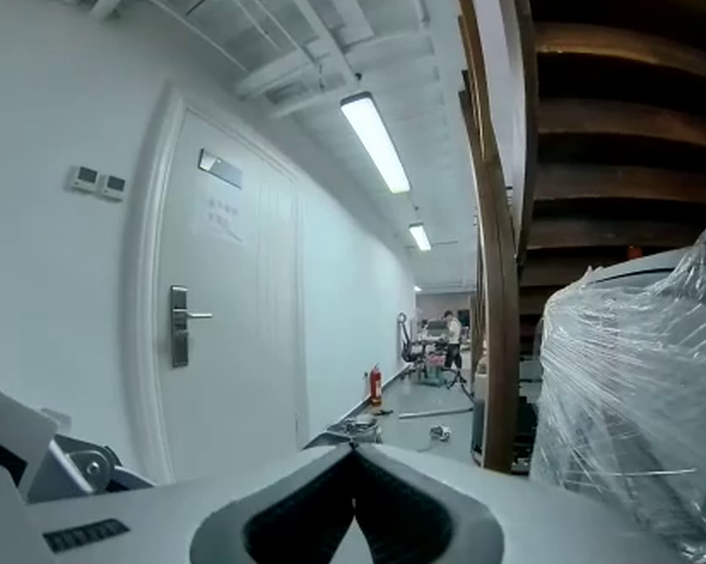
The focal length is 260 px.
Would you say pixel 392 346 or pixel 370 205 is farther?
pixel 392 346

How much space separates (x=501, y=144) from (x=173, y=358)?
2.184m

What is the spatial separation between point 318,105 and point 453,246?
11.117 feet

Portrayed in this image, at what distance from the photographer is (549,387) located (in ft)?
2.042

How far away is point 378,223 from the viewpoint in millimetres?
3907

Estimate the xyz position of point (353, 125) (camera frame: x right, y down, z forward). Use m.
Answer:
(0.000, -1.147, 1.774)

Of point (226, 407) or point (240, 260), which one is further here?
point (240, 260)

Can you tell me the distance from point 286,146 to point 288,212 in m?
0.586

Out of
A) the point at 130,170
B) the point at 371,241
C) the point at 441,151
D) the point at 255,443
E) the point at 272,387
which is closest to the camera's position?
the point at 130,170

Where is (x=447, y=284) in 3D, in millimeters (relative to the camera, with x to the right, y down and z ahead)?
(1693, 28, 4511)

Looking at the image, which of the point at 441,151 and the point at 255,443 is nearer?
the point at 255,443

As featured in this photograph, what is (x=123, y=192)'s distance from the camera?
0.891m

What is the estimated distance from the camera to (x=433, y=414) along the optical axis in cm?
270.9

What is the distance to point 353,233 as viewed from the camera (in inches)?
117.56

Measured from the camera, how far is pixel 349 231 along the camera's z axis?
2913mm

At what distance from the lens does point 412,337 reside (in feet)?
14.847

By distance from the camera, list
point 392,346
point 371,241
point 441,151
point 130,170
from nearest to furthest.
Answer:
point 130,170, point 441,151, point 371,241, point 392,346

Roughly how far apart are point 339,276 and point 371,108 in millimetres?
1519

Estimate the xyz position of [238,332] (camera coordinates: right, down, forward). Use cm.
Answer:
(-67.2, 28.6, 141.5)

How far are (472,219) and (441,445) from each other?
350.0cm

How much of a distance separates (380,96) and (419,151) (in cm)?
86.6

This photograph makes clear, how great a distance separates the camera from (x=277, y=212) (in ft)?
6.060

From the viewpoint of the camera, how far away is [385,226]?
13.764ft
